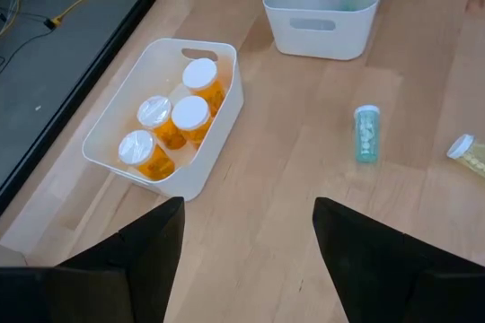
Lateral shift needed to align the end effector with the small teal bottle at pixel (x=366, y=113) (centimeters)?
15.8 cm to the right

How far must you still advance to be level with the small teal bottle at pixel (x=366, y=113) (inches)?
9.4 in

